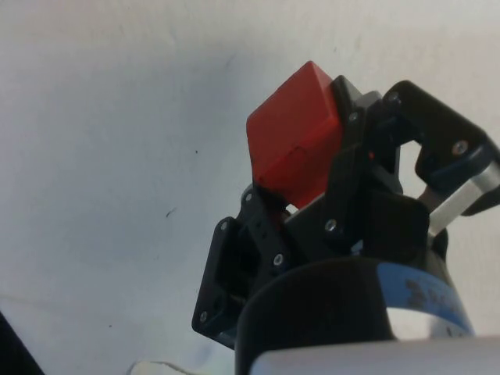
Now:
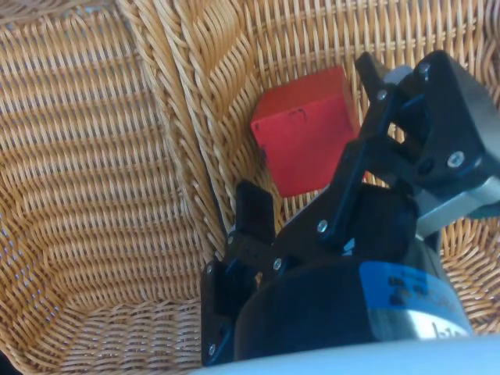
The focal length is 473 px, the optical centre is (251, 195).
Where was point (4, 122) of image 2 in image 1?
out of view
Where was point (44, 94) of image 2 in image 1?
out of view
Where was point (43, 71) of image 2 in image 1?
out of view
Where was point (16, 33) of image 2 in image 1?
out of view
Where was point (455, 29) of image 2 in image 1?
out of view
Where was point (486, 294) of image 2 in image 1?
out of view
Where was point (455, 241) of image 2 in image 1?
out of view
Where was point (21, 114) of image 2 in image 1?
out of view
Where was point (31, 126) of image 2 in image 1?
out of view
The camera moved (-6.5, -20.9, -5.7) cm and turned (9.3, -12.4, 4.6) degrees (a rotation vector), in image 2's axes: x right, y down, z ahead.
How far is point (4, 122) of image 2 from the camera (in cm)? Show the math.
Match in image 1: out of view, so can't triangulate
Estimated depth ≈ 32.9 cm
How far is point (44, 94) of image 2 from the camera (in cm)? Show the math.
Match in image 1: out of view, so can't triangulate
Estimated depth ≈ 31.6 cm
